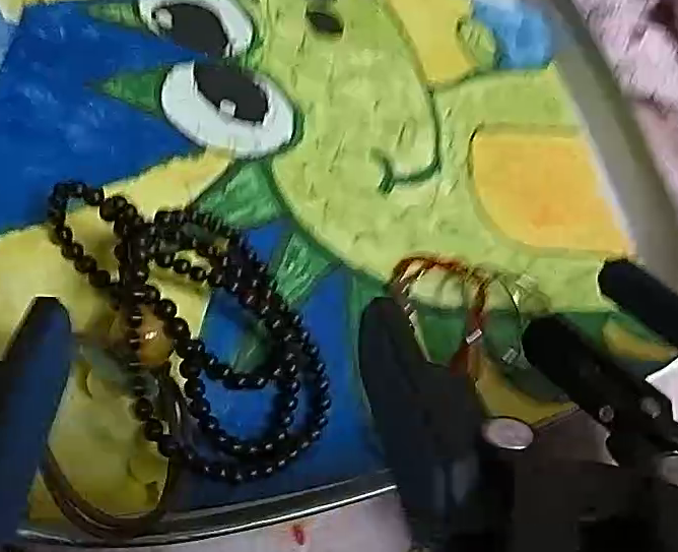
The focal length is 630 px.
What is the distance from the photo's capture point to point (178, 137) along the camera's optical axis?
0.209 m

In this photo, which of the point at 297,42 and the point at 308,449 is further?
the point at 297,42

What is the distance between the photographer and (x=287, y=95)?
0.243 metres

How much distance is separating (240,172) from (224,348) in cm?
6.5

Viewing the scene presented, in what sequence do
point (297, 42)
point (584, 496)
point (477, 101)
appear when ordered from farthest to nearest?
point (477, 101) > point (297, 42) > point (584, 496)

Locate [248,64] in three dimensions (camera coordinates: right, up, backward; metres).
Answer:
(-0.035, 0.084, -0.238)

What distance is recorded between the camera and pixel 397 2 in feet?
1.000

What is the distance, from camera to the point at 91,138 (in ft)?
0.625

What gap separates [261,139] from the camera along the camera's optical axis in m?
0.228

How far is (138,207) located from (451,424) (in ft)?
0.450

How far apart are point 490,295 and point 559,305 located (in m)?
0.045

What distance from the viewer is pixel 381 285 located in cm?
23.2

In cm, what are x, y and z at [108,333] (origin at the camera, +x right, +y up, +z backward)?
(-6.4, -1.8, -16.8)

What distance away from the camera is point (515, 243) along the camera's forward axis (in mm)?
281

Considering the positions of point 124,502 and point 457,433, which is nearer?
point 457,433

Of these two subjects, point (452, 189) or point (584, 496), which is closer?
point (584, 496)

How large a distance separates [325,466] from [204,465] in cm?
4.1

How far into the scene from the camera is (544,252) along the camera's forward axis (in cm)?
29.0

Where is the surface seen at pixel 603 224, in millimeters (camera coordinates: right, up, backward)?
(149, 22, -328)

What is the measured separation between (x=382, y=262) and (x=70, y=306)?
0.380 ft

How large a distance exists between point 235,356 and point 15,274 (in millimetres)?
71

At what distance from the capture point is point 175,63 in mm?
220

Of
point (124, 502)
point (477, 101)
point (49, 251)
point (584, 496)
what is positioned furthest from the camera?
point (477, 101)
